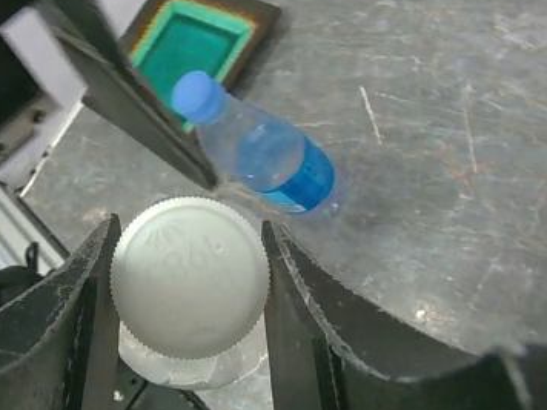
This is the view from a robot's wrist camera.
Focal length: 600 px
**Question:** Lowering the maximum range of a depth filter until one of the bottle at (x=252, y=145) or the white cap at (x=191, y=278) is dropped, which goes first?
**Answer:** The bottle.

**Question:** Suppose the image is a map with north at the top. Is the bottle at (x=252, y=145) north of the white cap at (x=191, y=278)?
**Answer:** Yes.

